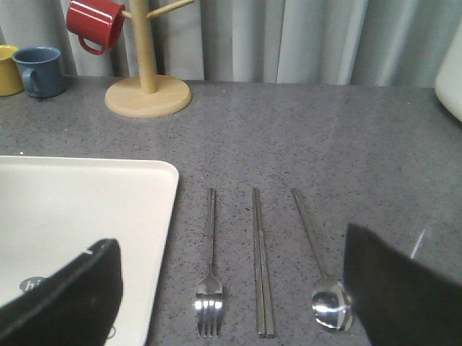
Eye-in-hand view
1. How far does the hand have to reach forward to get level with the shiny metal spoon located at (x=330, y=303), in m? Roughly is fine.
Around 0.16 m
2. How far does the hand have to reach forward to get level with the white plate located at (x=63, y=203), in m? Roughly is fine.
Around 0.27 m
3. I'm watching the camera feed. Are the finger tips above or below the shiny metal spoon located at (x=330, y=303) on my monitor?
Above
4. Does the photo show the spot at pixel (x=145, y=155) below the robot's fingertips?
No
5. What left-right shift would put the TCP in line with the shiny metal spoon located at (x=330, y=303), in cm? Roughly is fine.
Right by 9 cm
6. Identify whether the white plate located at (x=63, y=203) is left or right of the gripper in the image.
Left
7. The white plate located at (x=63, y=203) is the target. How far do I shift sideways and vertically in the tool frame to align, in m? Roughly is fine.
Left by 0.20 m, down by 0.12 m
